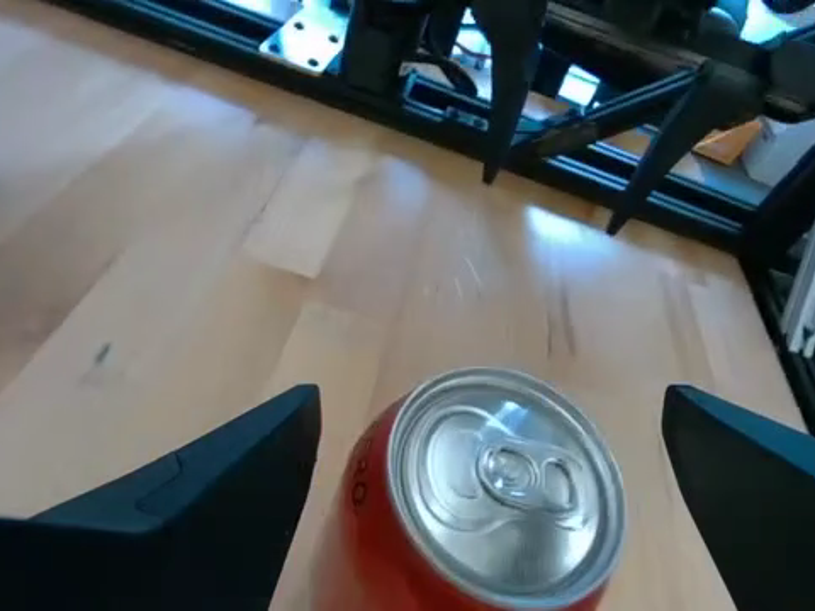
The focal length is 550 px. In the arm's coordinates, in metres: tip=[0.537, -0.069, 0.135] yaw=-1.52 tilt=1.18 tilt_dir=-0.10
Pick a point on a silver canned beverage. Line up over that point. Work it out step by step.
Silver canned beverage: at (476, 525)
Where the gripper would land: (460, 448)
Error right in the image ≈ 0.003 m
Error up in the image ≈ -0.016 m
Image right, in the arm's axes = (cos(yaw), sin(yaw)) = (cos(-1.52), sin(-1.52)) = (0.051, -0.999)
Image up, in the arm's axes = (-sin(yaw), cos(yaw)) = (0.999, 0.051)
Move = error right × image right + error up × image up = 0.003 × (0.051, -0.999) + (-0.016) × (0.999, 0.051) = (-0.016, -0.004) m
Goal = tip + move = (0.537, -0.069) + (-0.016, -0.004) = (0.521, -0.073) m
Length of the move = √((-0.016)² + (-0.004)²) = 0.016 m
Already lined up (within 0.02 m)? 0.016 < 0.02, so yes
